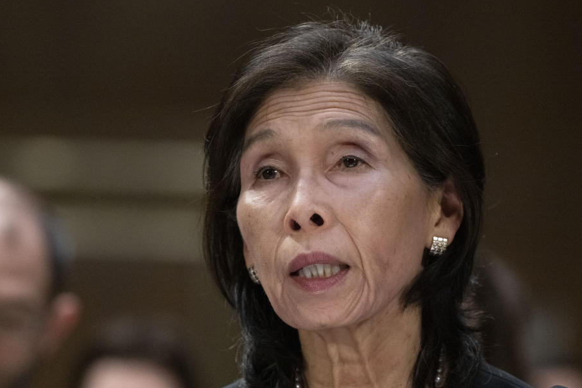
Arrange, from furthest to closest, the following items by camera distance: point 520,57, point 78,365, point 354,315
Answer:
point 520,57
point 78,365
point 354,315

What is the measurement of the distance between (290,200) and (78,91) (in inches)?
181

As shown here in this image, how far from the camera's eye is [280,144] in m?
4.10

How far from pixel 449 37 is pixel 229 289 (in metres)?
4.01

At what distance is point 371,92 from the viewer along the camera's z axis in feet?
13.4

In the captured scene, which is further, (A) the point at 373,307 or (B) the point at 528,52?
(B) the point at 528,52

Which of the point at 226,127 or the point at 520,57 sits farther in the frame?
the point at 520,57

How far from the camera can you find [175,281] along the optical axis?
810cm

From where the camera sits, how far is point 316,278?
12.8 feet

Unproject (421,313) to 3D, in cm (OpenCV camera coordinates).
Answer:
(32, 29, 434)

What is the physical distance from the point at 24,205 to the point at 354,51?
109 inches

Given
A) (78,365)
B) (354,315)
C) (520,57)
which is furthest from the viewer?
(520,57)

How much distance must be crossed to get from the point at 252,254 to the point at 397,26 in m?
4.27

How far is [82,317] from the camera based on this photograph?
7874mm

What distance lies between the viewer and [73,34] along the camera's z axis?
846 centimetres

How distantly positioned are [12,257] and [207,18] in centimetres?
260

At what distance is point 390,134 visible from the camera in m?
4.07

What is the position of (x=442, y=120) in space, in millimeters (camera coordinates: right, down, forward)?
(362, -174, 4200)

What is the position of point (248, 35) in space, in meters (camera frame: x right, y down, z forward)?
(-0.20, -0.77, 8.50)

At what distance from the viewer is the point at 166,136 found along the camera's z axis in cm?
836

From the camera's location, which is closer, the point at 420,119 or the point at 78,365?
the point at 420,119

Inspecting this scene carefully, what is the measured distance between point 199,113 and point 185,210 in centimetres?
52

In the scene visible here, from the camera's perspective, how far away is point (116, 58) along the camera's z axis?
8435mm
